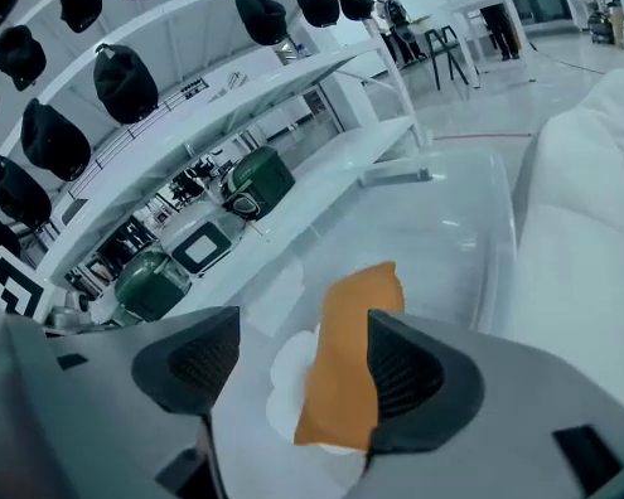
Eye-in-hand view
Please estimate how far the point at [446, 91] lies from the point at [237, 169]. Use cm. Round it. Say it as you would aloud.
Two hundred sixteen centimetres.
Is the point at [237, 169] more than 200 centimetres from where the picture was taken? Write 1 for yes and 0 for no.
0
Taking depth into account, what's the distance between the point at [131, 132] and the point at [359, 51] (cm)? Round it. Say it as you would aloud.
Seven hundred fourteen centimetres.
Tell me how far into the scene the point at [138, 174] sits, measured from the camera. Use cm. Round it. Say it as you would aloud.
Thirty-six centimetres.
